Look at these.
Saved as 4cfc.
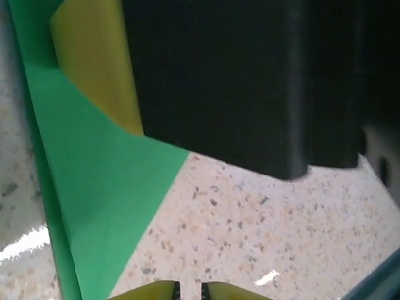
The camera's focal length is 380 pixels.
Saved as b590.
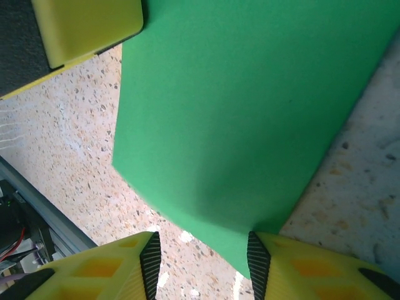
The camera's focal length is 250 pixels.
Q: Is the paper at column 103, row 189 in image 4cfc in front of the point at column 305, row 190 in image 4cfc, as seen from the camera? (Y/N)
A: Y.
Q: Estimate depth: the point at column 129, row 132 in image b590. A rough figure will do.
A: From where the picture was taken, the point at column 129, row 132 in image b590 is about 5 inches away.
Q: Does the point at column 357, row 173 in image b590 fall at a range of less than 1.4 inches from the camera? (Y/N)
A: N.
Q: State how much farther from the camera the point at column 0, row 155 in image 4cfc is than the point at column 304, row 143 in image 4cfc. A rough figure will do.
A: The depth of the point at column 0, row 155 in image 4cfc minus the depth of the point at column 304, row 143 in image 4cfc comes out to 1 inch.
